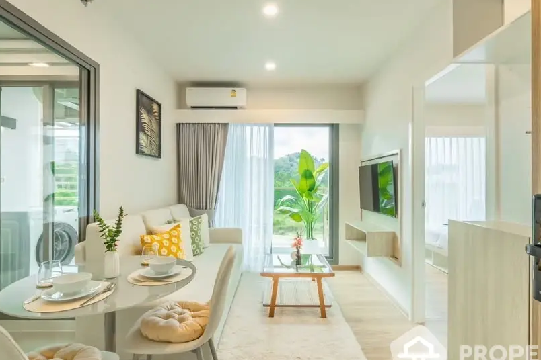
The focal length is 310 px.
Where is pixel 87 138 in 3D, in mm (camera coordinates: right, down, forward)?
(-1348, -309, 2331)

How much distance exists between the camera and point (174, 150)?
439 cm

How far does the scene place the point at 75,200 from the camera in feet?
7.55

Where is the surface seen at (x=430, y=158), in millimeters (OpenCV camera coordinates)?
(2572, -340, 5027)

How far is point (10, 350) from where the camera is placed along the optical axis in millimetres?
891

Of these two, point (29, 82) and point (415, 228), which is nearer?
point (29, 82)

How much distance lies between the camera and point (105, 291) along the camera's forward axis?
1411 mm

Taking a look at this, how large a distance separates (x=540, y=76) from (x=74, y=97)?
2.60 m

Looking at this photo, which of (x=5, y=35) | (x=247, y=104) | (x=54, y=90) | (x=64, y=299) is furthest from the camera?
(x=247, y=104)

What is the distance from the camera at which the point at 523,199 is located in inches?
66.1

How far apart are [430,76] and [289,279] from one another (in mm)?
2737

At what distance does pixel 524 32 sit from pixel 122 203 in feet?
9.77

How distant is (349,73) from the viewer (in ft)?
13.3

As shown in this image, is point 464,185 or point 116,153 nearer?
point 116,153

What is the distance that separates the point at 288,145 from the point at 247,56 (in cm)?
158

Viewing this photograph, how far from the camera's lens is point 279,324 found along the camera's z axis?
274 cm

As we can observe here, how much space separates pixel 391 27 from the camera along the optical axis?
2.82 meters

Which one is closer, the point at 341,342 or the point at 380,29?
the point at 341,342

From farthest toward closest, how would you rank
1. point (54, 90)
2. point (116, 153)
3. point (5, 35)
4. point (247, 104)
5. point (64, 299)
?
point (247, 104), point (116, 153), point (54, 90), point (5, 35), point (64, 299)

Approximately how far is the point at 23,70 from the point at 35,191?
754 millimetres

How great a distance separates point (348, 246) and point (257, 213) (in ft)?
4.72

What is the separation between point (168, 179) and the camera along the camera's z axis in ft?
13.6

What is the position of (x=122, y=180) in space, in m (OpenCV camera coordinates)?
(-1.35, 0.00, 2.88)
